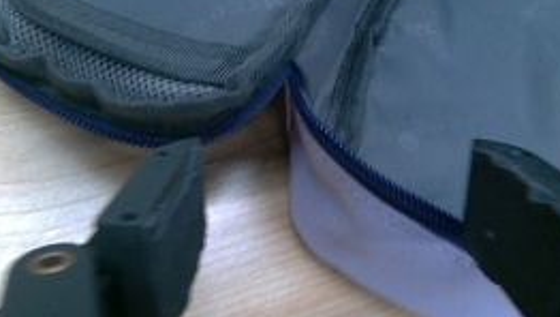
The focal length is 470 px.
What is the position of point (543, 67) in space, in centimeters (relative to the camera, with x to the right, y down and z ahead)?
(11.2, -3.8, 19.4)

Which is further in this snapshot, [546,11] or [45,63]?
[546,11]

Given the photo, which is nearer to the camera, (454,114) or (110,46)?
(110,46)

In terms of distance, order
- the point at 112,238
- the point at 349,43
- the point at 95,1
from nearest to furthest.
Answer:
the point at 112,238 < the point at 95,1 < the point at 349,43

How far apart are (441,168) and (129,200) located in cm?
11.4

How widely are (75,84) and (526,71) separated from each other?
0.170 meters

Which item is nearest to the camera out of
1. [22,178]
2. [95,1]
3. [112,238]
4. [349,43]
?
[112,238]

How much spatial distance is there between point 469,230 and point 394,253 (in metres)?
0.043

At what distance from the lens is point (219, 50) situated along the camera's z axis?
0.400 feet

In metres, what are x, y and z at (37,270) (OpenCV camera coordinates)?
(-0.035, 0.016, 0.067)

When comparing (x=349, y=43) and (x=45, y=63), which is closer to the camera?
(x=45, y=63)

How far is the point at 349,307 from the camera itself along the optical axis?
0.454 feet

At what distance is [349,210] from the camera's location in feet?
0.444

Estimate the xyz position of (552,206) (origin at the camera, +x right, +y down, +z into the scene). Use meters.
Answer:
(0.044, 0.008, 0.073)

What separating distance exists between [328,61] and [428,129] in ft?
0.149

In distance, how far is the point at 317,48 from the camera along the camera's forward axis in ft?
0.461

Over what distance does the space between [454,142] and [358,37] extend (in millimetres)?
51

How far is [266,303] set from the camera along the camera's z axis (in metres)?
0.133

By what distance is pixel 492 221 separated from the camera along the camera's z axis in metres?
0.088

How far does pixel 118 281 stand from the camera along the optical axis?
71 millimetres

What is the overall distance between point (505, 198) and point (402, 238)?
0.158 ft

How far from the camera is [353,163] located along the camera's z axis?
11.3 centimetres

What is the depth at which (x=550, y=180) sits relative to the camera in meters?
0.080
